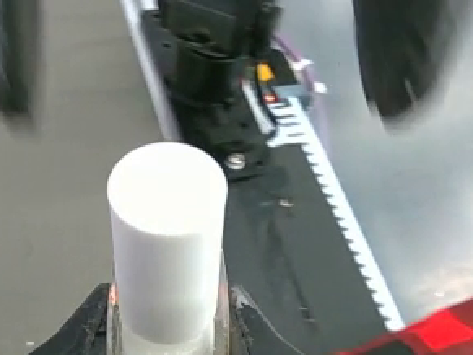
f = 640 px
Q: How far is the white cap from me, looking through this camera, in cm?
A: 8.1
Q: What's the white cap's width, in cm?
A: 1.4
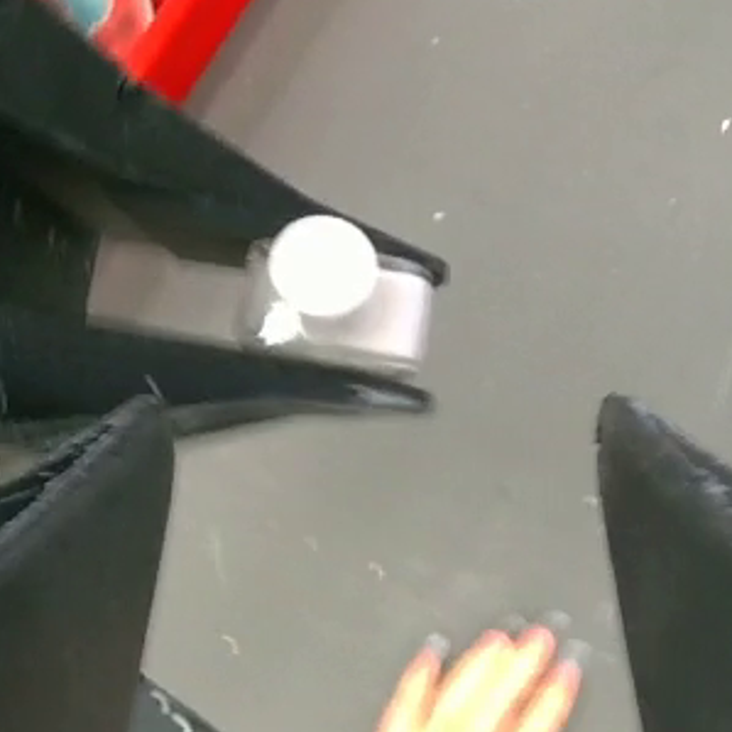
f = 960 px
Q: How far is the small white round knob from me, looking through this camera, in cm?
A: 14.9
Q: What's the small white round knob's width, in cm?
A: 1.7
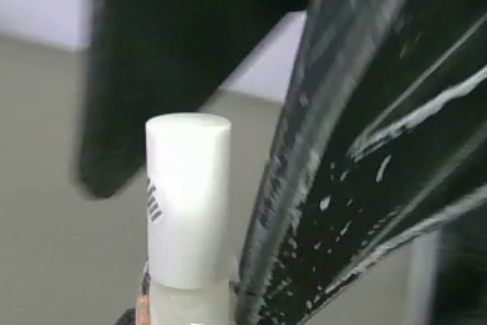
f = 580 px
Q: How far is the white cap from me, looking through this camera, in cm?
A: 9.5
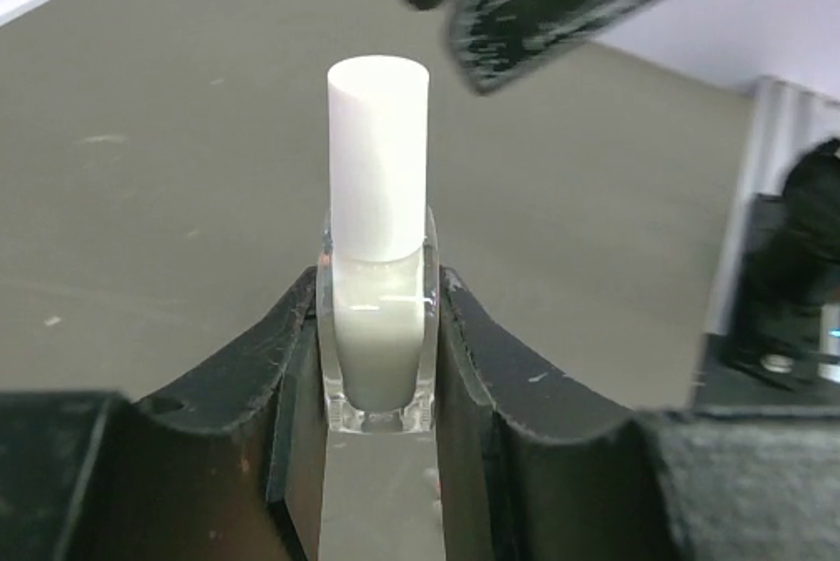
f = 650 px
Q: How far is the white cap at pixel (x=378, y=94) from me, looking through this camera, in cm?
A: 9.2
